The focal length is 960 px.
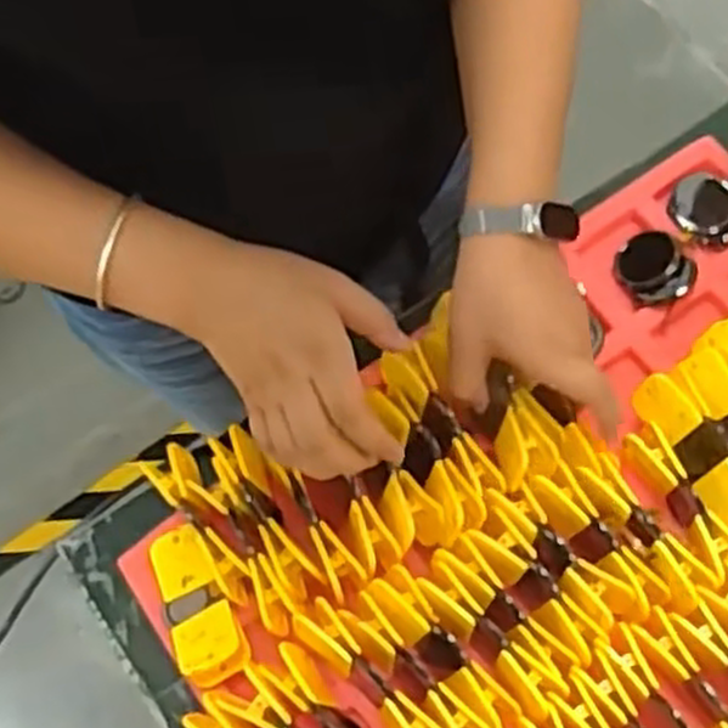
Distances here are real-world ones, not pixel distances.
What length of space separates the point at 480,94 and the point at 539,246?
10.5cm

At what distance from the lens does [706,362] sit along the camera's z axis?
573mm

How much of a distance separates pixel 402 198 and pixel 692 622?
1.190ft

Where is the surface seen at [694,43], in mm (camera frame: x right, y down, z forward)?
(630, -604, 1831)

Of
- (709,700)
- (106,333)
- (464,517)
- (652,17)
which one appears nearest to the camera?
(709,700)

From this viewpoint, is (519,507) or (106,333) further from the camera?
(106,333)

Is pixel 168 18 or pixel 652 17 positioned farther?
pixel 652 17

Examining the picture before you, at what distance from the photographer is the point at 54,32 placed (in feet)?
1.615

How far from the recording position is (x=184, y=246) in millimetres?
531

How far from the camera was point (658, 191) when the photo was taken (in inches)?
26.31

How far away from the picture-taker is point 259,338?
0.522 meters

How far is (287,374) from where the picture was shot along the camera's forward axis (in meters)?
0.522

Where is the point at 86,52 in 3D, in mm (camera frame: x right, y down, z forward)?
(-128, -145, 503)

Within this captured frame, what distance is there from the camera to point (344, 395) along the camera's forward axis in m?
0.513

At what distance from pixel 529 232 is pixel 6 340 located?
137.0cm

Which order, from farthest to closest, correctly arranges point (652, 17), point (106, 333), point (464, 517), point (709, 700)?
point (652, 17) > point (106, 333) > point (464, 517) > point (709, 700)

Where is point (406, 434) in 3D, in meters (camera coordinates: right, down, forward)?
(0.027, 0.044, 0.583)

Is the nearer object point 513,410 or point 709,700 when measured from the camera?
point 709,700

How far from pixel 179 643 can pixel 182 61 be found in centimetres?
32.2

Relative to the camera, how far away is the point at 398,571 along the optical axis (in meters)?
0.547

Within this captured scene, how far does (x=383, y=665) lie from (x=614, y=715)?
133mm

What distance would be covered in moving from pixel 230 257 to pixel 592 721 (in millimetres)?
315

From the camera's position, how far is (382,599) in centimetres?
53.9
